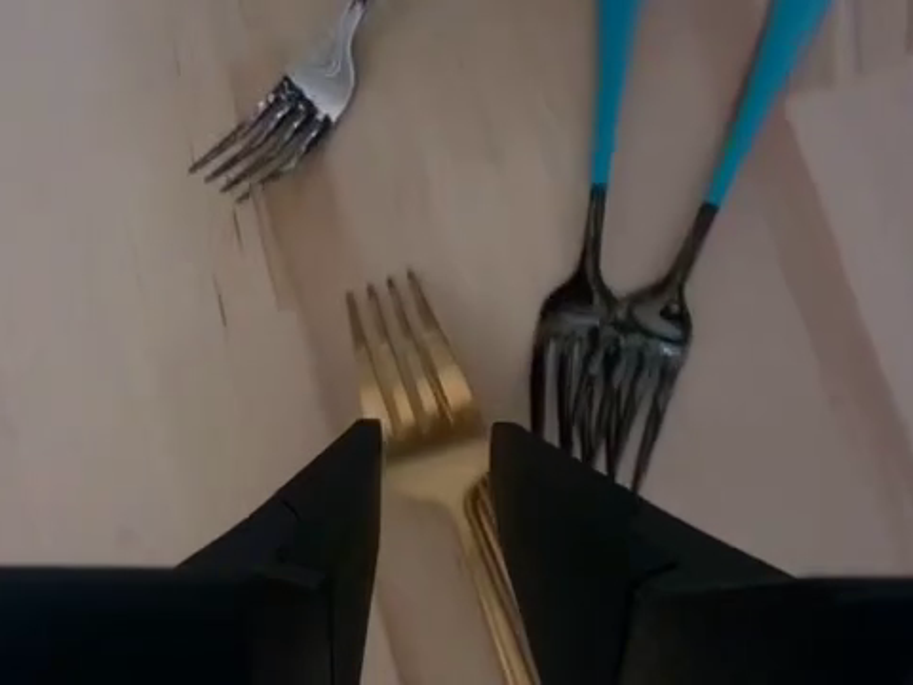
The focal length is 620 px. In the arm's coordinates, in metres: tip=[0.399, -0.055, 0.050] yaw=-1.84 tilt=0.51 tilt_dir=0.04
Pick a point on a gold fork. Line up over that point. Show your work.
Gold fork: at (415, 362)
Going straight down, the gripper lands at: (460, 449)
Gap right in the picture ≈ -0.011 m
Gap up in the picture ≈ 0.022 m
Picture right, in the arm's axes = (cos(yaw), sin(yaw)) = (cos(-1.84), sin(-1.84)) = (-0.266, -0.964)
Picture up, in the arm's axes = (-sin(yaw), cos(yaw)) = (0.964, -0.266)
Move = gap right * picture right + gap up * picture up = -0.011 * (-0.266, -0.964) + 0.022 * (0.964, -0.266) = (0.024, 0.005) m
Goal = tip + move = (0.399, -0.055) + (0.024, 0.005) = (0.423, -0.050) m
Distance to move = sqrt(0.024^2 + 0.005^2) = 0.025 m
Lined up before moving (within 0.02 m)? 0.025 >= 0.02, so no
